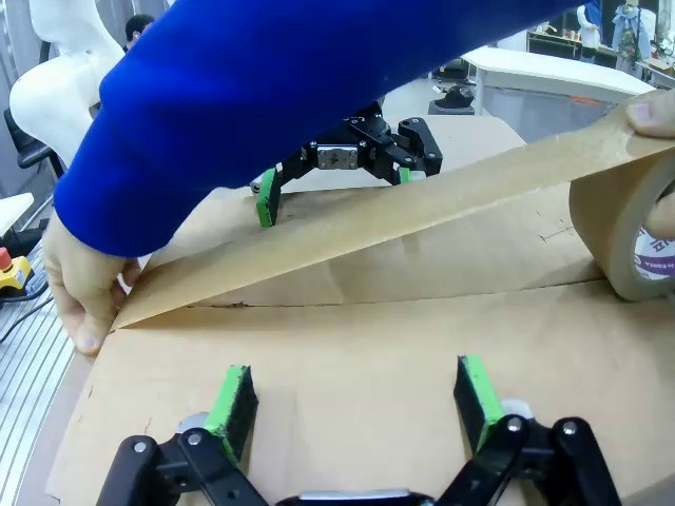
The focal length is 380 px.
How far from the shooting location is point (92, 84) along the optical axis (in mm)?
472

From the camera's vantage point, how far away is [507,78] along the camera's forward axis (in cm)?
119.3

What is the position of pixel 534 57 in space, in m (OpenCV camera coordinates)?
(0.926, -0.973, 1.445)

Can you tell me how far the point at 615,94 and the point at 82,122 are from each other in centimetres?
174.8

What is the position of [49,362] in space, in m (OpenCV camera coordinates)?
(-0.455, 0.155, 0.463)

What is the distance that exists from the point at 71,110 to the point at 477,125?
0.711 metres

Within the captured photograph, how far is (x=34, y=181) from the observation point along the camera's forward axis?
8.257 feet

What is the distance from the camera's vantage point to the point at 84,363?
29.9cm

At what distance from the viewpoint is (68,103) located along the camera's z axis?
1.416 feet

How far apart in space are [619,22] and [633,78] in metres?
2.593

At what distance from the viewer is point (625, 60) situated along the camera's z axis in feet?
9.022

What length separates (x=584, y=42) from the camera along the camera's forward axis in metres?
3.440

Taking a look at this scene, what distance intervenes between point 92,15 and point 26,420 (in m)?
0.623

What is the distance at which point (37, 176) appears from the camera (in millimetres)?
2541

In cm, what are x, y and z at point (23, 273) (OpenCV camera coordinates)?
(-64.1, 2.0, 58.7)

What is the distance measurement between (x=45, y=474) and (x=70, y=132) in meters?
0.483

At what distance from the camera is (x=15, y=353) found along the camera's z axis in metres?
0.470
